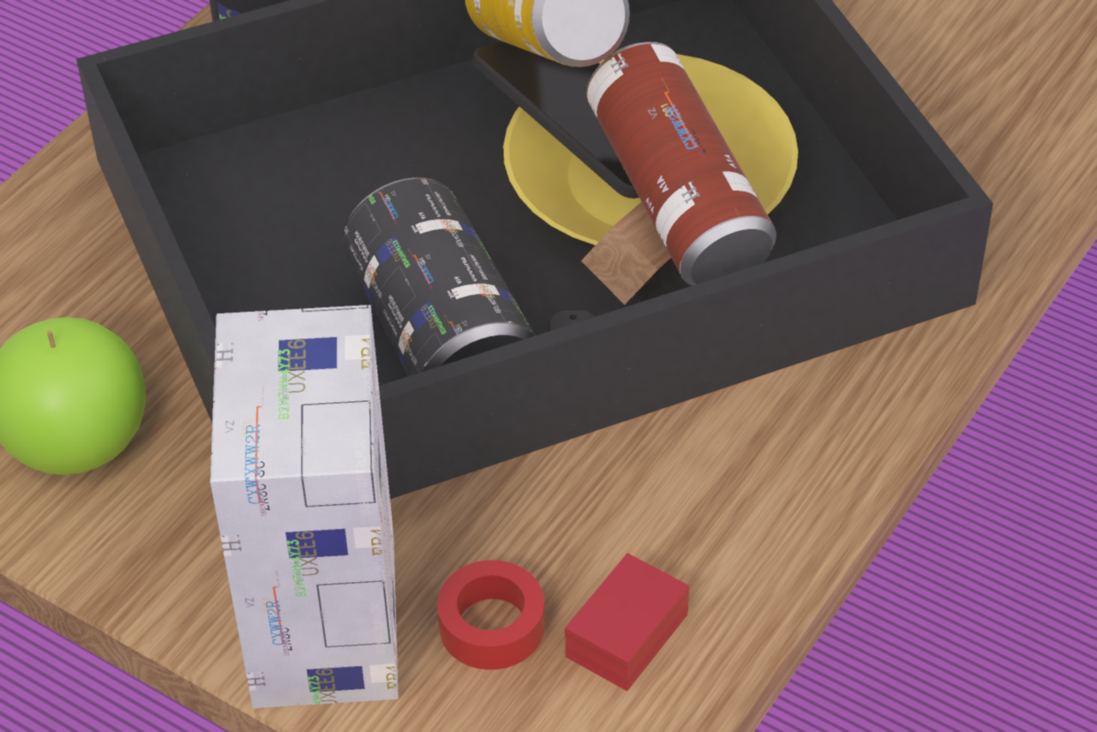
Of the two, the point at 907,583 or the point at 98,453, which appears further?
the point at 907,583

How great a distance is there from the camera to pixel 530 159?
4.347 feet

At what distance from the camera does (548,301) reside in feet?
4.177

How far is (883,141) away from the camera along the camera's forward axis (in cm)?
129.8

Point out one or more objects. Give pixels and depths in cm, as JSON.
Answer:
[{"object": "box", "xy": [305, 504], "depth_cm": 99.6}, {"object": "block", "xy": [626, 621], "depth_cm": 110.6}]

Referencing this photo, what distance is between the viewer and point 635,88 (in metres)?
1.237

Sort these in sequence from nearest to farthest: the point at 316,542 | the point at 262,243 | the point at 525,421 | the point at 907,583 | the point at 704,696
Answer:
1. the point at 316,542
2. the point at 704,696
3. the point at 525,421
4. the point at 262,243
5. the point at 907,583

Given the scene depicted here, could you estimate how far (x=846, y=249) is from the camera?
1.195 metres

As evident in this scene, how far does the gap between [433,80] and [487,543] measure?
1.125ft

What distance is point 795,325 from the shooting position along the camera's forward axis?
1.221 metres

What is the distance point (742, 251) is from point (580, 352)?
104mm

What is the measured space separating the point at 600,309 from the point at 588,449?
95 mm

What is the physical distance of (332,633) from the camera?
3.492 ft

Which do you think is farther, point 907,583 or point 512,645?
point 907,583

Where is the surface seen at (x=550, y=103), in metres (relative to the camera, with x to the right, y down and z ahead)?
(0.001, -0.145, 1.312)

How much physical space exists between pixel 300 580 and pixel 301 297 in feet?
0.907

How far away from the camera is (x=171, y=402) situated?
1.232 m

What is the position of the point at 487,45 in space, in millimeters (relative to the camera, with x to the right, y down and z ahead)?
(-36, -189, 1403)
